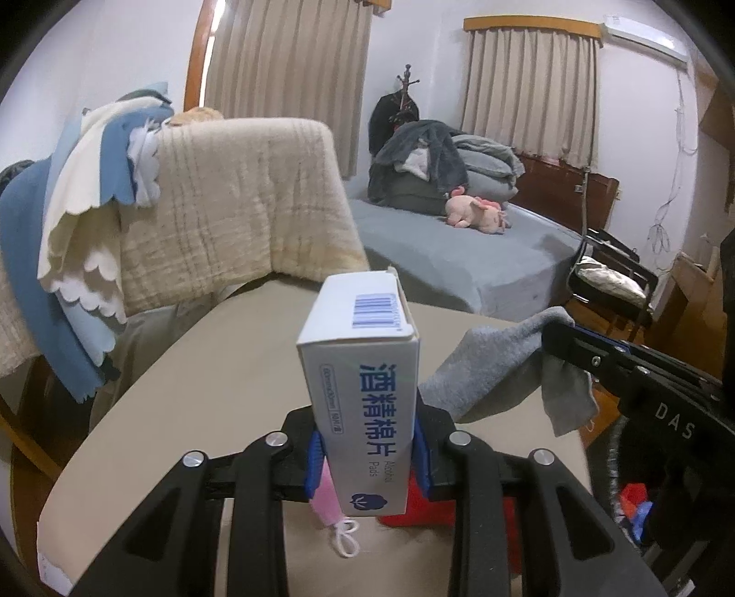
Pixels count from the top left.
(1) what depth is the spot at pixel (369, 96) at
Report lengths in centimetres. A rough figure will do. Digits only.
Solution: 228
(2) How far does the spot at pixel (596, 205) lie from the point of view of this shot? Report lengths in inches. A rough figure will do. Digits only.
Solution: 64
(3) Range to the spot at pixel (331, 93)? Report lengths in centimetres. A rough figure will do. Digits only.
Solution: 203
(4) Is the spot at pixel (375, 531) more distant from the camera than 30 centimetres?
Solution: Nope
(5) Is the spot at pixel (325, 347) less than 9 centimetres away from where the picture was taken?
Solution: Yep
